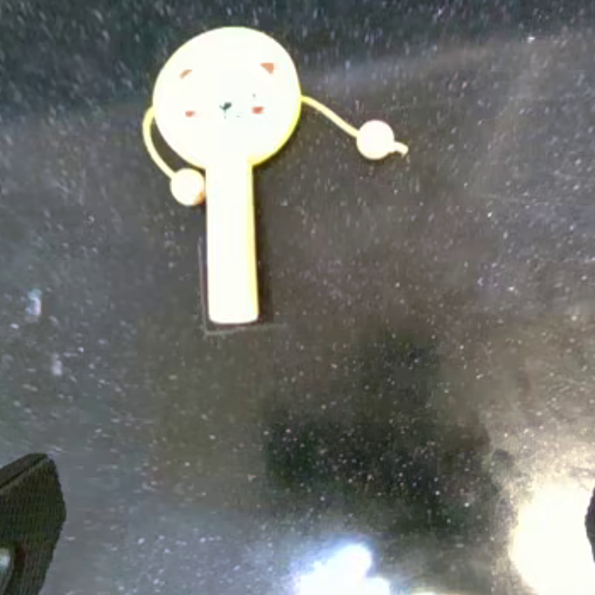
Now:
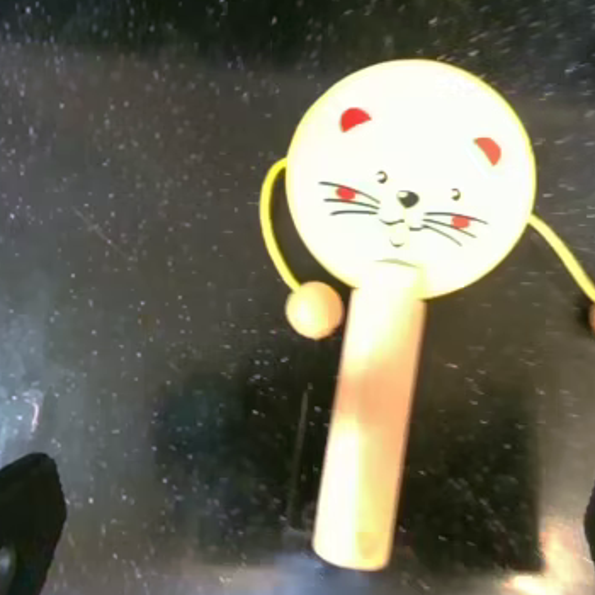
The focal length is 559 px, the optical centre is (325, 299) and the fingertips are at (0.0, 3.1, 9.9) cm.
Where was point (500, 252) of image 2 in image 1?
[291, 121]
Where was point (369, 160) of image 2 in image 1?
[199, 92]
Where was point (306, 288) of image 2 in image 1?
[179, 174]
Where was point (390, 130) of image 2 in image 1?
[207, 73]
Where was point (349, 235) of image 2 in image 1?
[193, 132]
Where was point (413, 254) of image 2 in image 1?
[236, 136]
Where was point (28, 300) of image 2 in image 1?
[22, 236]
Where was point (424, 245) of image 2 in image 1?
[240, 129]
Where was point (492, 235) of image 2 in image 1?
[280, 112]
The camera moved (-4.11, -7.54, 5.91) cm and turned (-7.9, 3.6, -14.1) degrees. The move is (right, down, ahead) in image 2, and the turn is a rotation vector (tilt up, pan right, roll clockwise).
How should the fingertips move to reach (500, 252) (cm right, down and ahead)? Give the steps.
Same point in image 1: (291, 121)
Lens distortion: small
Without the rotation = (291, 121) rotated by (7.9, -3.6, 14.1) degrees = (310, 24)
Disparity in y = 24 − 252 = -228 px
Pixels from centre = 24 − 299 = -275 px
Depth = (focal length × move down − pixels from centre × move ahead) / disparity = (559 × (-7.54) − (-275) × 5.91) / (-228) = (-4214.86 − (-1625.25)) / (-228) = -2589.61 / (-228) = 11.4 cm
Right of the camera = (x − centre x) × depth / focal length = (500 − 325) × 11.4 / 559 = 3.6 cm
Down from the camera = (y − centre y) × depth / focal length = (252 − 299) × 11.4 / 559 = -1.0 cm
From the fingertips = (right, down, depth) − fingertips = (3.6, -1.0, 11.4) − (0.0, 3.1, 9.9) = (3.6, -4.1, 1.5) cm
Would closing now pinch that exact spot? no
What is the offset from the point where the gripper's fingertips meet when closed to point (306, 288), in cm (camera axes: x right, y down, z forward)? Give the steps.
Same point in image 1: (179, 174)
Lens distortion: small
Without the rotation = (179, 174) rotated by (7.9, -3.6, 14.1) degrees = (181, 49)
Disparity in y = 49 − 288 = -239 px
Pixels from centre = 49 − 299 = -250 px
Depth = (focal length × move down − pixels from centre × move ahead) / disparity = (559 × (-7.54) − (-250) × 5.91) / (-239) = (-4214.86 − (-1477.5)) / (-239) = -2737.36 / (-239) = 11.5 cm
Right of the camera = (x − centre x) × depth / focal length = (306 − 325) × 11.5 / 559 = -0.4 cm
Down from the camera = (y − centre y) × depth / focal length = (288 − 299) × 11.5 / 559 = -0.2 cm
From the fingertips = (right, down, depth) − fingertips = (-0.4, -0.2, 11.5) − (0.0, 3.1, 9.9) = (-0.4, -3.3, 1.6) cm
Would closing now pinch that exact spot? no
